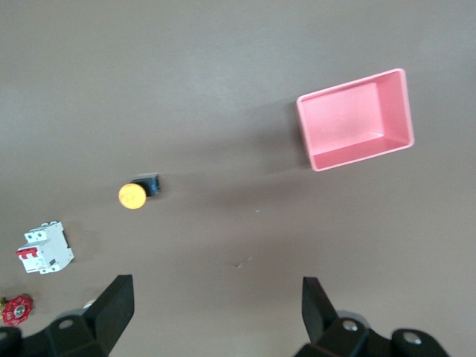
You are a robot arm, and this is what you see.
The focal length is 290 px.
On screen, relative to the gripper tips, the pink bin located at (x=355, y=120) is higher.
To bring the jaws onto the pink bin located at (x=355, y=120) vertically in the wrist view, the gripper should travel 0.119 meters up.
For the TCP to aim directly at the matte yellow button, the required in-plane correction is 0.143 meters left and 0.005 meters up.
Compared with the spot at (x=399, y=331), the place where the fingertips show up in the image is higher.
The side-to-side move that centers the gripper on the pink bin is 0.201 meters right.
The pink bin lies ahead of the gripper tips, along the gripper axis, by 0.312 meters.
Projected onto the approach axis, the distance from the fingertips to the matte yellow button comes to 0.258 meters.
